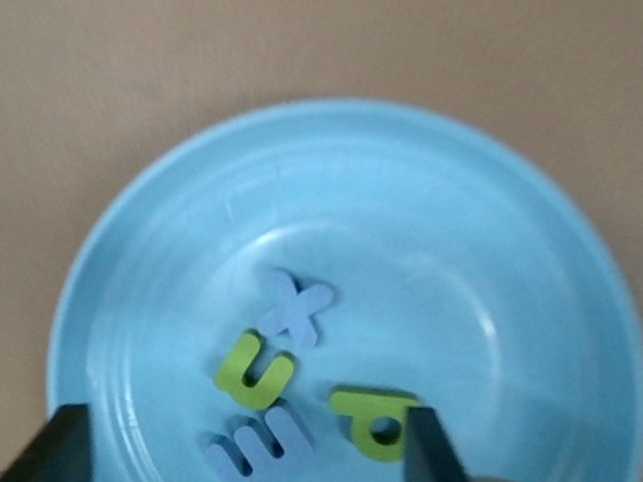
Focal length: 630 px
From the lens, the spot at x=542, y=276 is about 8.5 in away.
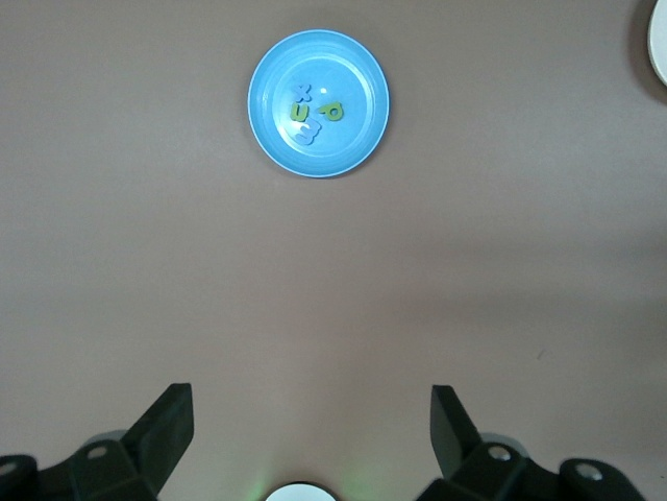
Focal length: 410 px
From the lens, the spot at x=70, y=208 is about 24.6 in away.
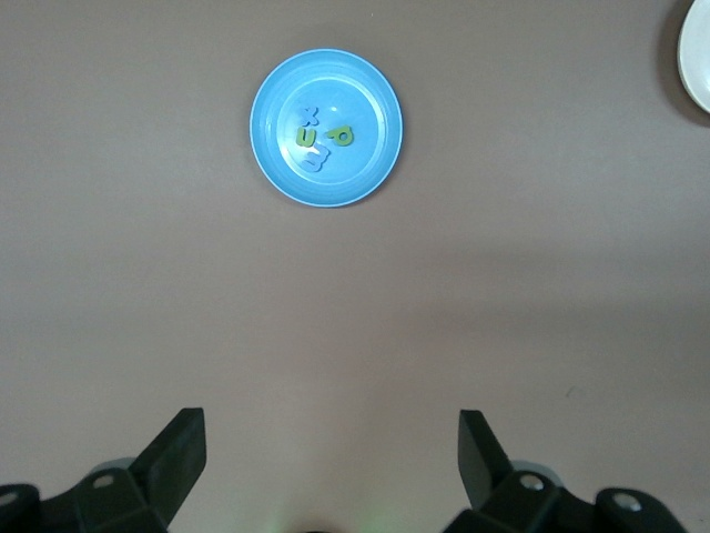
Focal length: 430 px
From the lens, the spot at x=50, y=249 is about 24.2 in away.
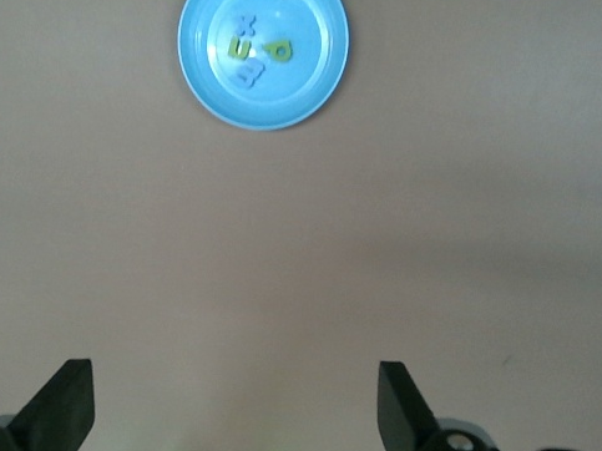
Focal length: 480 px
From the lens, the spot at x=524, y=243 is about 24.8 in away.
